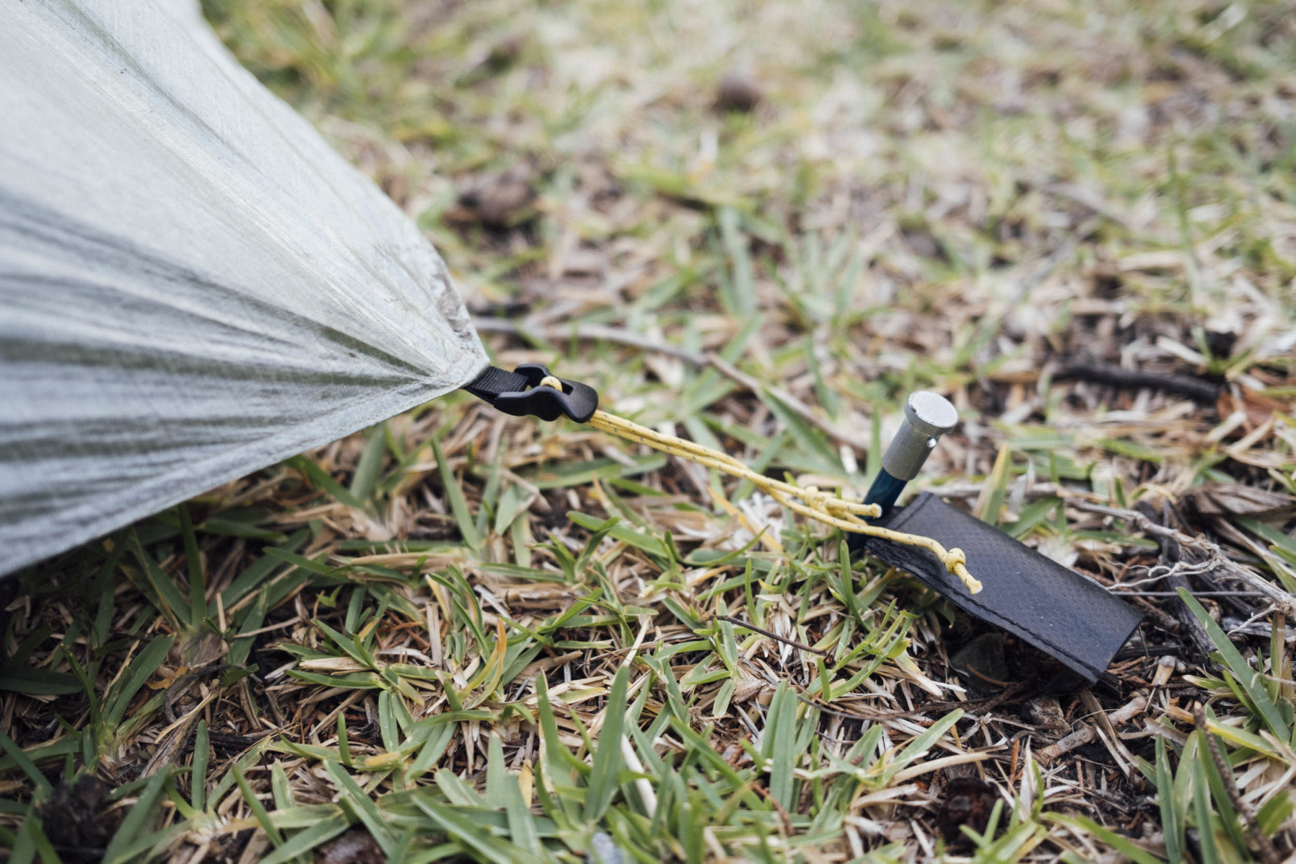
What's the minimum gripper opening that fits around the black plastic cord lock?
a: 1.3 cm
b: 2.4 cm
a
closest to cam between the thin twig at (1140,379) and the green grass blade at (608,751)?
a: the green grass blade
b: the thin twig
a
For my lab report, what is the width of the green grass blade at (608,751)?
0.6 cm
